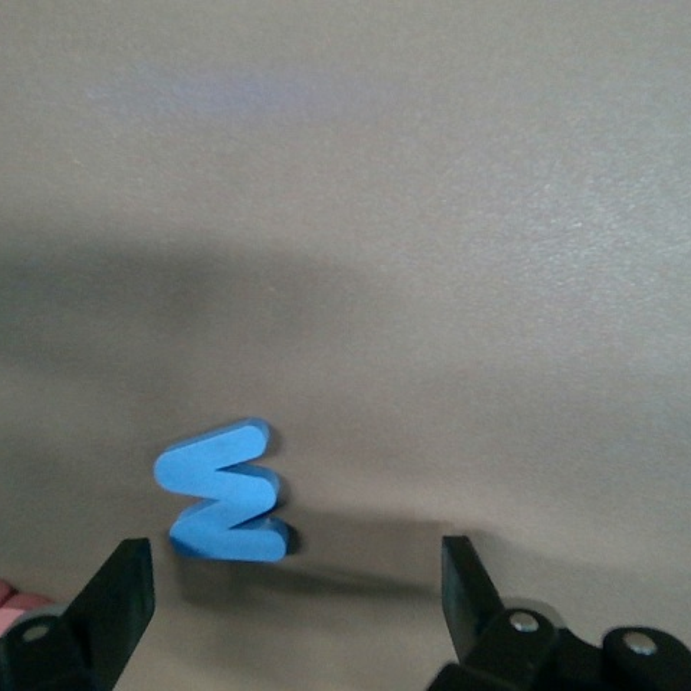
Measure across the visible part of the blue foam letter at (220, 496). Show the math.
Actual size ≈ 3.5 cm
Opposite edges: (208, 434), (232, 558)
Apparent size = √((232 − 208)² + (558 − 434)²) = 126 px
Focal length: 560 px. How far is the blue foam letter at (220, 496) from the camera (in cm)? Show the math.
Distance = focal length × actual size / apparent size = 560 × 3.5 / 126 = 15.6 cm
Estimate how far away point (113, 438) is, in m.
0.156
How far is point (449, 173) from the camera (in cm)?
14.1
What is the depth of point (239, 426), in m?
0.148
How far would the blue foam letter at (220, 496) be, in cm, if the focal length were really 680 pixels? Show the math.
Distance = focal length × actual size / apparent size = 680 × 3.5 / 126 = 18.9 cm
